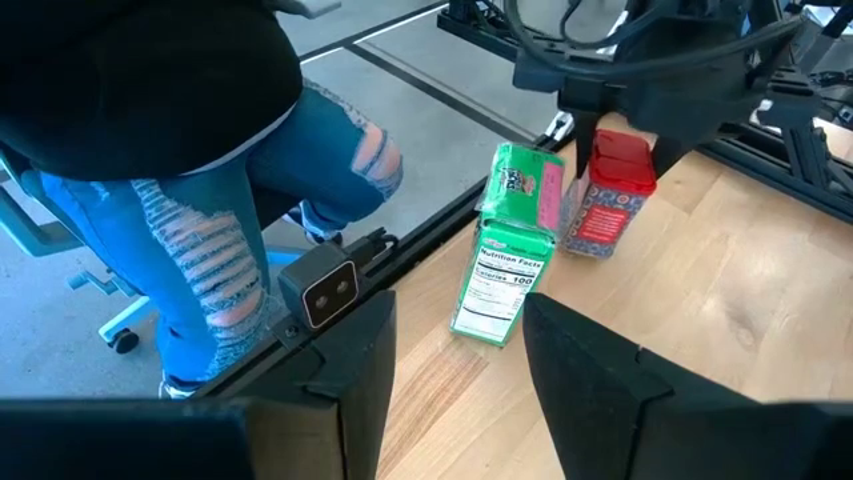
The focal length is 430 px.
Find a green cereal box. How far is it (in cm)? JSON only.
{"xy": [520, 206], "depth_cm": 23.5}
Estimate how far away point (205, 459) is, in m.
0.036
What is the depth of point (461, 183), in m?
1.610
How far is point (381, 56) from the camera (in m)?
2.227
